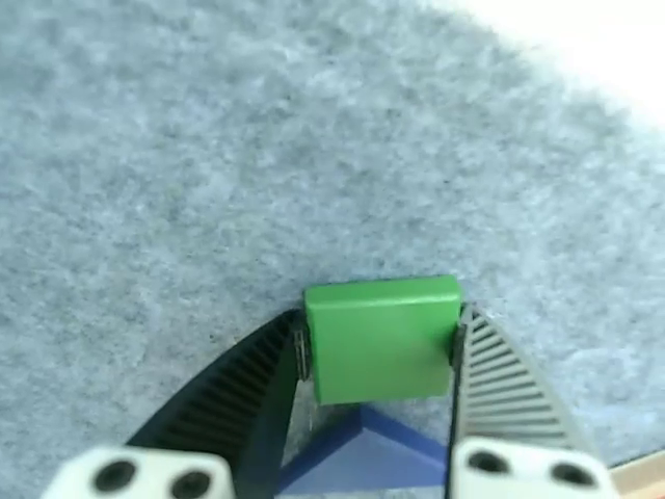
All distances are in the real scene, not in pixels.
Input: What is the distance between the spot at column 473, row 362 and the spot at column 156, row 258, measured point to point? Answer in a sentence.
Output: The straight-line distance between the spot at column 473, row 362 and the spot at column 156, row 258 is 0.077 meters.
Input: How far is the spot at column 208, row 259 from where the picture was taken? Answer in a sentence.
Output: The spot at column 208, row 259 has a depth from the camera of 0.114 meters.
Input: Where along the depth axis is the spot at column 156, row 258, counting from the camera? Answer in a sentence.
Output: Relative to the camera, the spot at column 156, row 258 sits at a depth of 0.113 meters.
